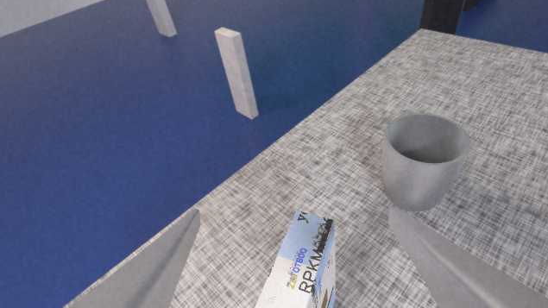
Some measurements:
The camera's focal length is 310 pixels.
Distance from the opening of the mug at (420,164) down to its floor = 8.3 cm
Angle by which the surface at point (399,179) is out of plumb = 3 deg
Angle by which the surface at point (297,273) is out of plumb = 90 deg
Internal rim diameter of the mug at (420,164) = 7.8 cm
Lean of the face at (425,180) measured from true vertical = 2 deg
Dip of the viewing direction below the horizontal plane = 44 deg
